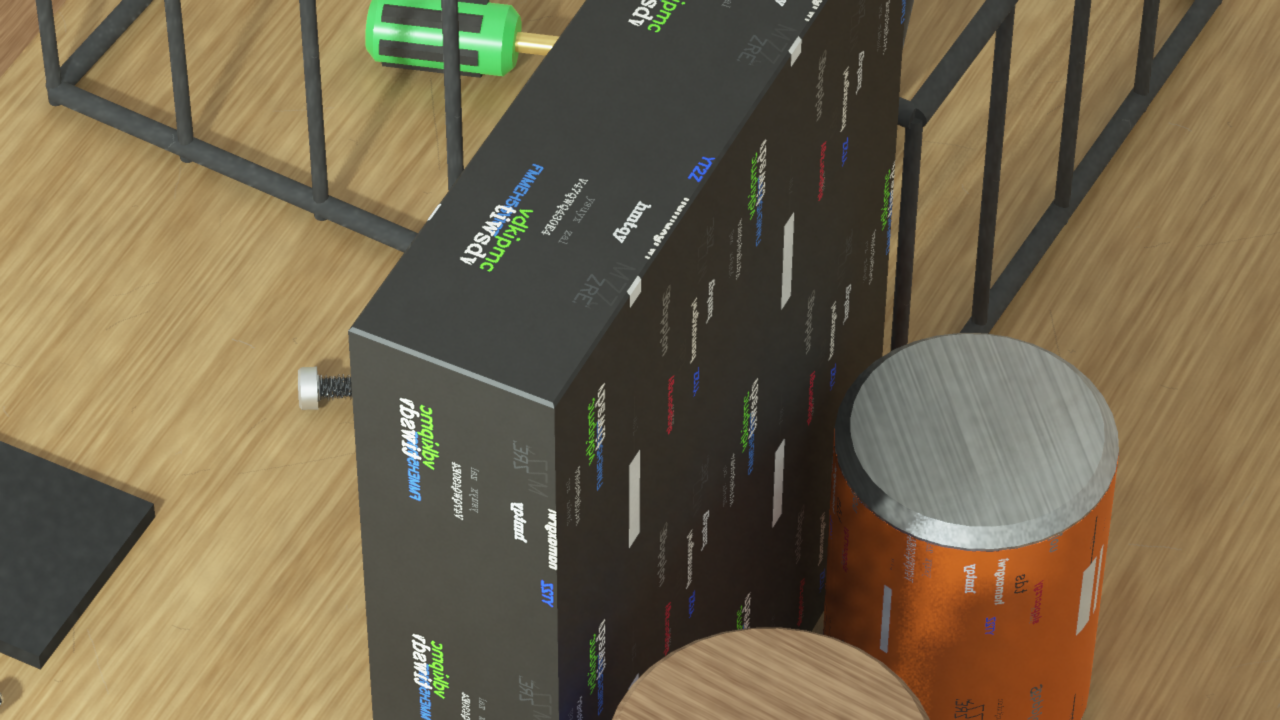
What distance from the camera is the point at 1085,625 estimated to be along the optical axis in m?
1.238

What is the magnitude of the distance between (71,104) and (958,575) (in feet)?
1.224

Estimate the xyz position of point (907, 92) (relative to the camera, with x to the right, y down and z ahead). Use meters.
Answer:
(0.083, -0.083, 1.445)

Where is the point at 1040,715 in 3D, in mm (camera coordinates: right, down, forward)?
(107, 95, 1249)

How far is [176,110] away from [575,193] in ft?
1.207

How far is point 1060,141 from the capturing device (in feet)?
4.538

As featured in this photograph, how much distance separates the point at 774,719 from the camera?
110.0cm

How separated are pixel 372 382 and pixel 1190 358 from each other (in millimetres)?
395

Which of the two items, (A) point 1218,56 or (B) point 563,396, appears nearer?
(B) point 563,396

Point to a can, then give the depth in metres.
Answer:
[973, 525], 1.187 metres

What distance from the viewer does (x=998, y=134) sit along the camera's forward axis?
4.297 feet

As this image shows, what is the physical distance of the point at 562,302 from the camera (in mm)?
1041

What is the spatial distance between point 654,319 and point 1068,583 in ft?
0.633

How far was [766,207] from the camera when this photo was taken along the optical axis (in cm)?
111.9

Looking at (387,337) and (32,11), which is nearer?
(387,337)

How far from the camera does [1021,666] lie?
4.028ft

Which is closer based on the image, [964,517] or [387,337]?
[387,337]

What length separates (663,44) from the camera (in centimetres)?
109.6
